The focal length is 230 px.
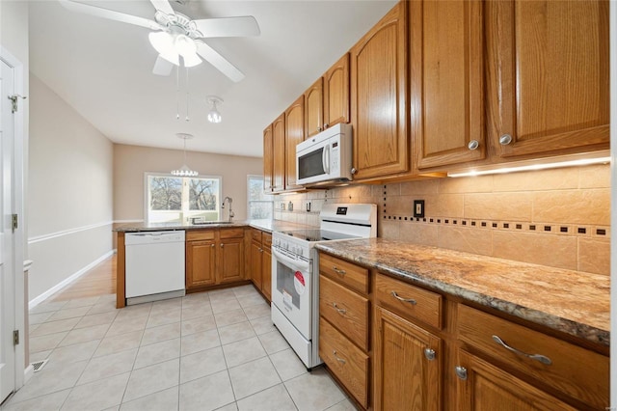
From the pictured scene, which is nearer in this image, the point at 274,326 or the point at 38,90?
the point at 274,326

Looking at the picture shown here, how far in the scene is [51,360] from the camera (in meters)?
1.67

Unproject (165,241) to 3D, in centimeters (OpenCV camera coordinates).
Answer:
(-168, 42, 271)

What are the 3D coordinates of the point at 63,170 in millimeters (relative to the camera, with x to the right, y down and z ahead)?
(-3286, -471, 3104)

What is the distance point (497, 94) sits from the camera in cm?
90

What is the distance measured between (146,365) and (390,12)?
2.80m

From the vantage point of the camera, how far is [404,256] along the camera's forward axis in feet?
3.86

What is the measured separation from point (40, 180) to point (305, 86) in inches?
127

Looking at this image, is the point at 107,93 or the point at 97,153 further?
the point at 97,153

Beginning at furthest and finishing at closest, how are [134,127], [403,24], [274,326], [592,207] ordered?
[134,127], [274,326], [403,24], [592,207]

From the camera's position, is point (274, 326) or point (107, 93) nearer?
point (274, 326)

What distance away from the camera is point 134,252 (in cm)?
257

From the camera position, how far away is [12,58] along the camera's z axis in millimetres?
1341

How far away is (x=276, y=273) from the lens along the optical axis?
211 cm

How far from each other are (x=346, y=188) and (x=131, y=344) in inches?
88.9

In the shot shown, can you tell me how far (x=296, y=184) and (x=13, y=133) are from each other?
1941 mm

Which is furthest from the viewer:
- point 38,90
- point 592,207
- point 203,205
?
point 203,205

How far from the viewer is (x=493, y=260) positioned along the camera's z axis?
1.12m

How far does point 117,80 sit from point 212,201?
3881 mm

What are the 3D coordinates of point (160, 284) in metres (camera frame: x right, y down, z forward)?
(-1.73, 0.92, 2.71)

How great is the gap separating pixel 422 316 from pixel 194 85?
3023 mm

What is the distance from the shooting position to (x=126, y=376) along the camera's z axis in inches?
60.2

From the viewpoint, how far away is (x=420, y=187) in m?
1.56
